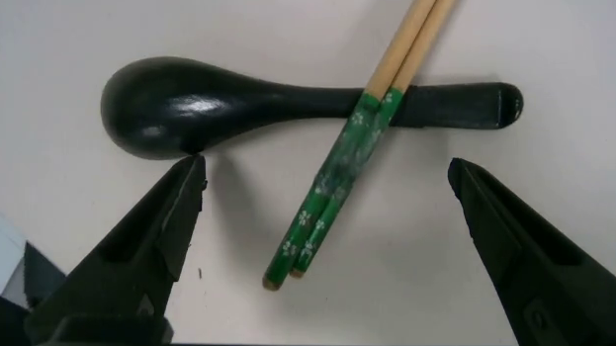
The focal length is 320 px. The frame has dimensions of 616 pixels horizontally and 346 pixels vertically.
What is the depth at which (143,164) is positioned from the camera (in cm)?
12.8

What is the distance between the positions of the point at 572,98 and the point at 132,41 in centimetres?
18.1

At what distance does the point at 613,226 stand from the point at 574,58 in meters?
0.074

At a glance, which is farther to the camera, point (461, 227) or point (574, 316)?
point (461, 227)

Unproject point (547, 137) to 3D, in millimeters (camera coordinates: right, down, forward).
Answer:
(101, -15, 135)

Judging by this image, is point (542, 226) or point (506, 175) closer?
point (542, 226)

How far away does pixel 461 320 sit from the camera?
5.37 inches

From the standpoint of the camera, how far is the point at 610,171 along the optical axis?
13.7 centimetres

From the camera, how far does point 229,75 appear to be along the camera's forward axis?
4.80 inches

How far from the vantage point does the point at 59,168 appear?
0.414 feet

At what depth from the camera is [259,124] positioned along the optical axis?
0.125 meters

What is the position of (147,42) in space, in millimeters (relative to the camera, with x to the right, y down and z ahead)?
(-63, -52, 126)

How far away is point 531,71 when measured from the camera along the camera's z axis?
5.25 inches

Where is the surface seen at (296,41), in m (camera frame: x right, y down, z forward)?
(-0.005, -0.053, 0.128)

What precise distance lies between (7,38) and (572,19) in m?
0.228

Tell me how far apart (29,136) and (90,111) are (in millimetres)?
26

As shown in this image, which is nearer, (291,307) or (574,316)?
(574,316)

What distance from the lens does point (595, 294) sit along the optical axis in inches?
2.65

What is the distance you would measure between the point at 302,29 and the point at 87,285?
111mm

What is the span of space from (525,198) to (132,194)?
6.44 inches

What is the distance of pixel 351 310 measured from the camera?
134 mm
